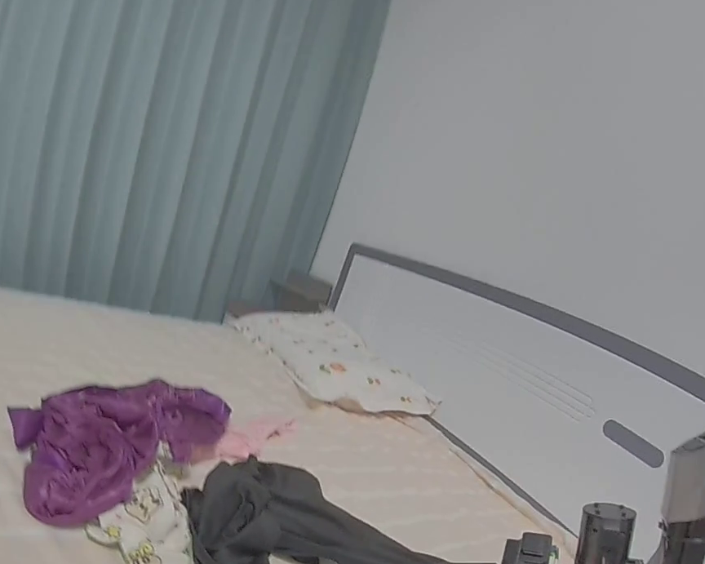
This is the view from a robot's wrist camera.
### I'm checking: point [131, 35] further than 2.5 metres from the camera? Answer yes or no.
no

### Please give distance of point [542, 502] from point [131, 35]. Use a full sentence.
Measured in 3D, the distance from point [542, 502] to point [131, 35] is 2.02 metres.

### Guess how far point [482, 153] is from the lens. Use a full sentence.
The distance from the camera to point [482, 153] is 1.46 metres.

### Depth estimate for point [542, 502], please. Use a full sentence.
Point [542, 502] appears at a camera distance of 0.96 metres.

### Which is farther out, point [292, 148] or point [182, 373]? Use a full sentence.
Of point [292, 148] and point [182, 373], the one with the larger depth is point [292, 148].

